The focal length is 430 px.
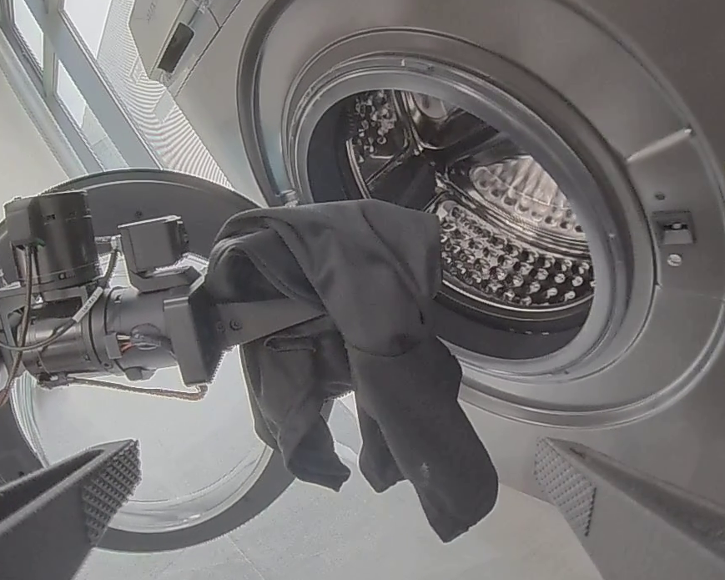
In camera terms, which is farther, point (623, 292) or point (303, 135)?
point (303, 135)

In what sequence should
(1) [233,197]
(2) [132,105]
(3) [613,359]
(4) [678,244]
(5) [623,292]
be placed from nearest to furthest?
(4) [678,244], (5) [623,292], (3) [613,359], (1) [233,197], (2) [132,105]

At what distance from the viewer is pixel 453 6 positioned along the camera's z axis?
200 millimetres

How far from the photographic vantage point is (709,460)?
0.299 m

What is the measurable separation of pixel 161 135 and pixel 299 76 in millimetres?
2359

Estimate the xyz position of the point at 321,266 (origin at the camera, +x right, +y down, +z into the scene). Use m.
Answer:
(-0.020, -0.012, 0.215)

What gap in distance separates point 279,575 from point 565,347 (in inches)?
26.28

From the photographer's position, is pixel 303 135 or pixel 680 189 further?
pixel 303 135

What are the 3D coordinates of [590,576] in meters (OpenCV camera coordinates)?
(0.287, 0.369, 0.471)

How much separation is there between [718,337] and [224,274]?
0.967 ft

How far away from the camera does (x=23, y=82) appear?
109.48 inches

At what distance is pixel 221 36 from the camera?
33.4 cm

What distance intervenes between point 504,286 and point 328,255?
341 mm

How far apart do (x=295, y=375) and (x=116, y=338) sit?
106mm

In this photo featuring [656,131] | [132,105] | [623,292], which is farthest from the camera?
[132,105]

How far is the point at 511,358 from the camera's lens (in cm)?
41.6

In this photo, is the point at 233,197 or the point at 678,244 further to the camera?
the point at 233,197

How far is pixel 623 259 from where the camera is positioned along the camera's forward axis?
0.246 m

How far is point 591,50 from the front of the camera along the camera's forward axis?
172mm

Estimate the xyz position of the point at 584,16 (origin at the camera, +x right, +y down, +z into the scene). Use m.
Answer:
(0.103, -0.120, 0.161)

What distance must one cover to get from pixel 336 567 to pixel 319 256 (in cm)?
66.8

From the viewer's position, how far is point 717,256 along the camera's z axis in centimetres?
19.8

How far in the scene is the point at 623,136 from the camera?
0.640 feet
